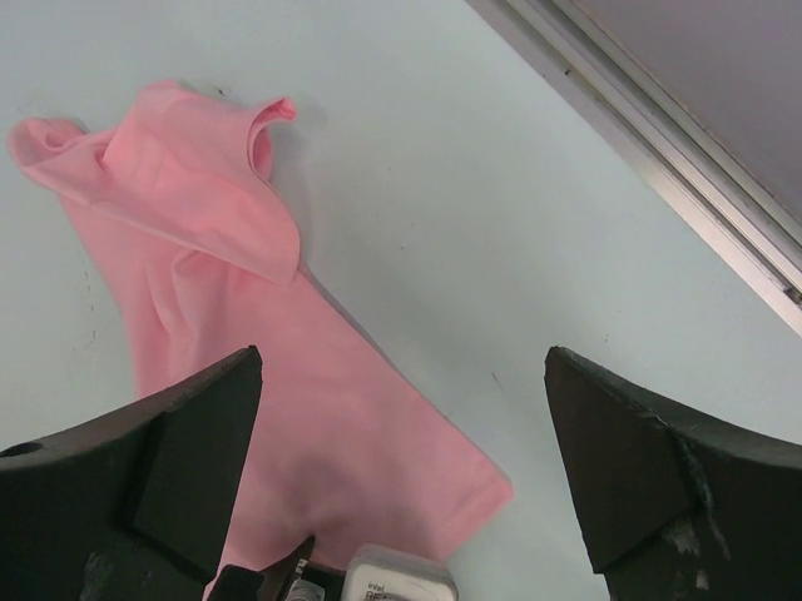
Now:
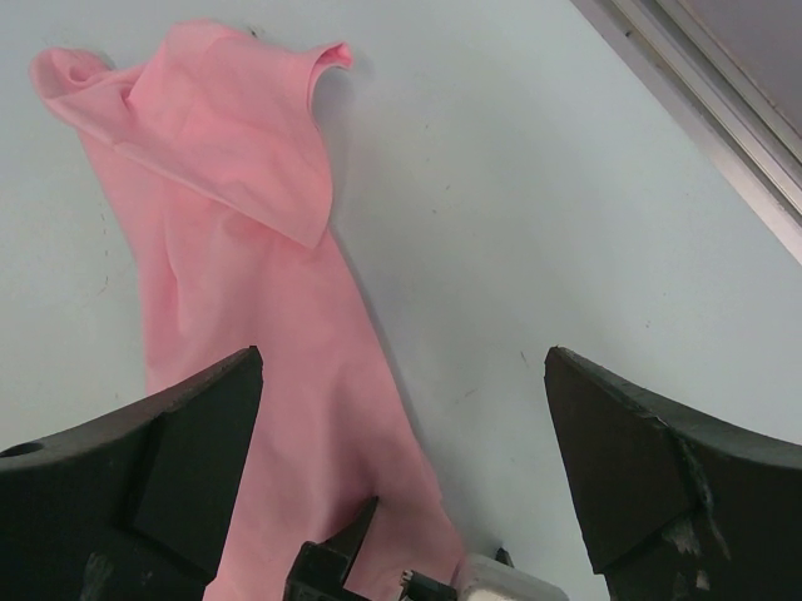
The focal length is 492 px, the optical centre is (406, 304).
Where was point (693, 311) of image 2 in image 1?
[645, 323]
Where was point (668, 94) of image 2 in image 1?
[607, 124]
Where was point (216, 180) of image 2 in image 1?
[191, 232]
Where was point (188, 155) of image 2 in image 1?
[164, 210]
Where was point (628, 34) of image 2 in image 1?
[567, 72]
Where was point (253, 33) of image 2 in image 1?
[220, 91]
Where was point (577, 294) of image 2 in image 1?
[537, 315]
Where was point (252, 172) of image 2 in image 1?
[225, 222]
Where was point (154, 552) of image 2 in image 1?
on the gripper
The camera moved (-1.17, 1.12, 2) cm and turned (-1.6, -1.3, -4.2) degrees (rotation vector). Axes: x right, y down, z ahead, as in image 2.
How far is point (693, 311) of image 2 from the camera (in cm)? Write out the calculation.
Match in image 1: (645, 323)
Lens distortion: small
With the camera's turn undone = (645, 323) rotated by (1.6, 1.3, 4.2) degrees = (657, 327)
Shift in x = 657 - 693 = -36 px
Pixels from centre = 657 - 406 = 251 px
Depth = (focal length · move right - pixels from centre · move ahead) / shift = (492 · (-1.17) - 251 · 2) / (-36) = (-575.64 - 502) / (-36) = -1077.64 / (-36) = 29.9 cm
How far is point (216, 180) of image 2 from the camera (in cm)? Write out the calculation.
Match in image 1: (191, 232)
Lens distortion: small
With the camera's turn undone = (191, 232) rotated by (1.6, 1.3, 4.2) degrees = (209, 204)
Shift in y = 204 - 180 = 24 px
Pixels from centre = 204 - 304 = -100 px
Depth = (focal length · move down - pixels from centre · move ahead) / shift = (492 · 1.12 - (-100) · 2) / 24 = (551.04 - (-200)) / 24 = 751.04 / 24 = 31.3 cm
